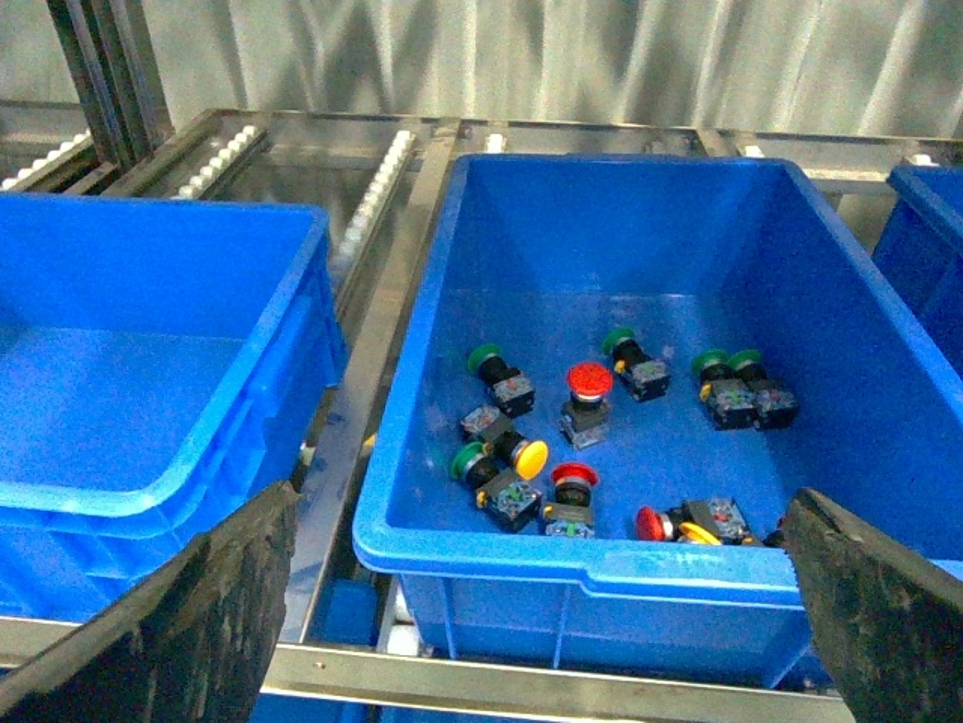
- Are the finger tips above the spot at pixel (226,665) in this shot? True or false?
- true
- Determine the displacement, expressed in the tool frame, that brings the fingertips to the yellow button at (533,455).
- right by 1.4 inches, down by 9.8 inches, forward by 13.0 inches
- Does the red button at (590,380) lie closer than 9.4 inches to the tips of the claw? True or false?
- false
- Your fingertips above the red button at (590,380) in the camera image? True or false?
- false
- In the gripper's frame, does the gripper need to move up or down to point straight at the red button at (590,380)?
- down
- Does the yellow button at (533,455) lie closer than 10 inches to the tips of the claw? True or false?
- false
